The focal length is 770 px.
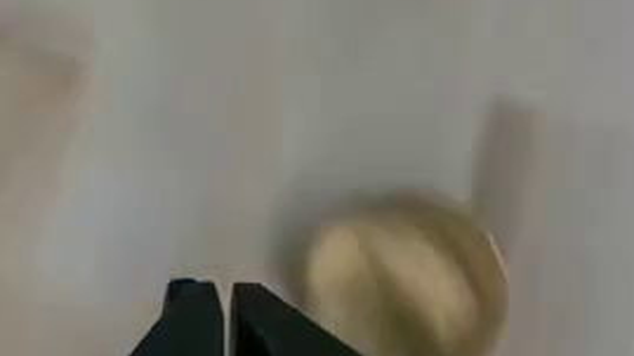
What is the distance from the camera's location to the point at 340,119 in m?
0.173

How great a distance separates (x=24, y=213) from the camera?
0.527 feet

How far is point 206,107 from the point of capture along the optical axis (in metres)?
0.169

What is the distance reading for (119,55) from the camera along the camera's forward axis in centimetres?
16.6

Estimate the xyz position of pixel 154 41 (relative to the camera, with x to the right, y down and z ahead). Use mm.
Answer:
(-36, -30, 168)

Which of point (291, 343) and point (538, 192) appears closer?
point (291, 343)

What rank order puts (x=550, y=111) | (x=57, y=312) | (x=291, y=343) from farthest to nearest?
1. (x=550, y=111)
2. (x=57, y=312)
3. (x=291, y=343)

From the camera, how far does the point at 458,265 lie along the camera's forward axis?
0.168 meters

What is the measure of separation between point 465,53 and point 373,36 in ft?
0.067

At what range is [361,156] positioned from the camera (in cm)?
17.3

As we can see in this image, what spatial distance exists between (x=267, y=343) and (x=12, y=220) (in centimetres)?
9.5

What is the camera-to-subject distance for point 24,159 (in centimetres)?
16.1

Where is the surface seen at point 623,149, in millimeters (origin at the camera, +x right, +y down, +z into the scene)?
(65, -6, 182)

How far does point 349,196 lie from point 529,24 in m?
0.055

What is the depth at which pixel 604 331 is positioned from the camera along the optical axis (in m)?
0.178

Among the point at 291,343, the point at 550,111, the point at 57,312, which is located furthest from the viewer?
the point at 550,111

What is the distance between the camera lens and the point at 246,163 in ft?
0.555

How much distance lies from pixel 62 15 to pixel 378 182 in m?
0.079

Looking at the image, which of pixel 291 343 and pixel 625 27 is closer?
pixel 291 343

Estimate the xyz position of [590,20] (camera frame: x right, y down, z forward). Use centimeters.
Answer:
(5.9, -3.5, 18.4)
